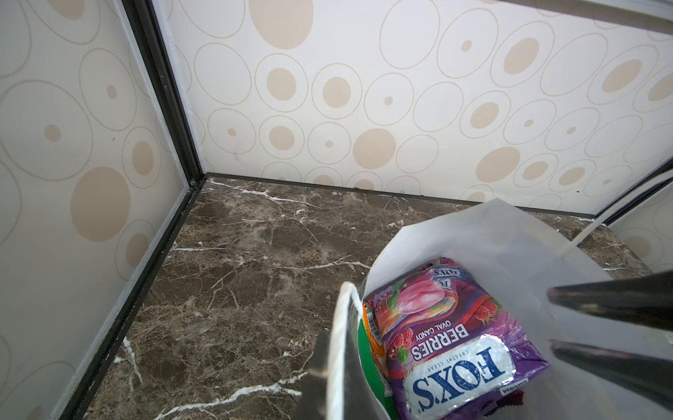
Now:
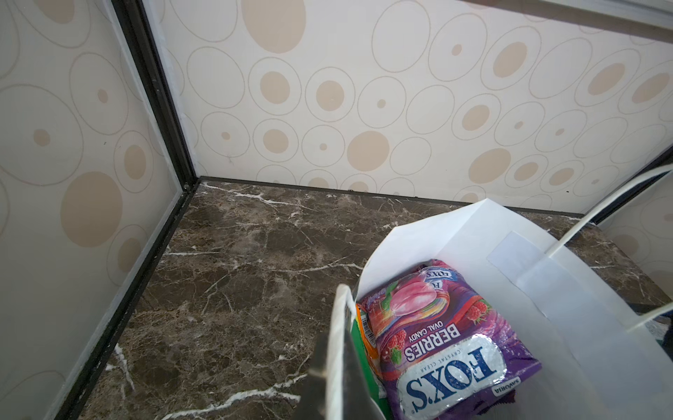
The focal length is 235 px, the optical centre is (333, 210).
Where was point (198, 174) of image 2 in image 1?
[204, 171]
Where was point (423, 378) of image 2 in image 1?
[430, 378]
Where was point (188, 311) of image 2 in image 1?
[195, 306]
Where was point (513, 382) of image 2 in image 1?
[521, 382]
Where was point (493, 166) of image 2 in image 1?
[501, 165]
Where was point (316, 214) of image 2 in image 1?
[321, 212]
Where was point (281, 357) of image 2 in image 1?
[285, 353]
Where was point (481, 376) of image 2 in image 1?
[489, 377]
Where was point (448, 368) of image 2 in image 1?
[456, 368]
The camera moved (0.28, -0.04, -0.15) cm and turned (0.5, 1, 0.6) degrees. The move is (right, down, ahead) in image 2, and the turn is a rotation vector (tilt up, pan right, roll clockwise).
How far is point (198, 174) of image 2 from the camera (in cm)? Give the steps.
In image 1: (204, 171)
Lens distortion: small
With the camera's turn undone = (204, 171) rotated by (-0.5, -1, -0.6) degrees = (198, 174)
Disparity in x = 198 − 198 = 0 px, too small to triangulate
Depth ≈ 59.3 cm
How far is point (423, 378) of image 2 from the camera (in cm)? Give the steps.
In image 1: (430, 378)
Lens distortion: small, but non-square pixels can throw off triangulation
Depth ≈ 20.6 cm
